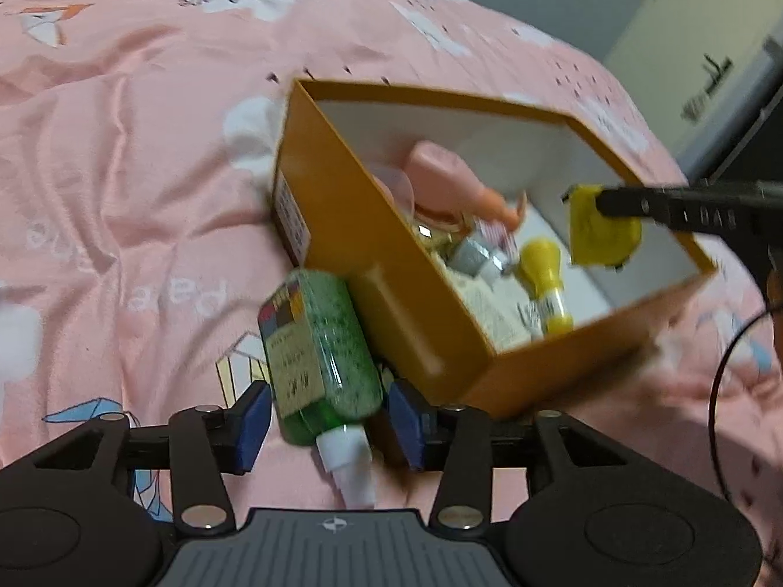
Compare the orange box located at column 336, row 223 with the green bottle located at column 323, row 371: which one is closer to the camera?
the green bottle
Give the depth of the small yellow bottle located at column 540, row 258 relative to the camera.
0.337m
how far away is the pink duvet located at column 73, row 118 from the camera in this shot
0.254m
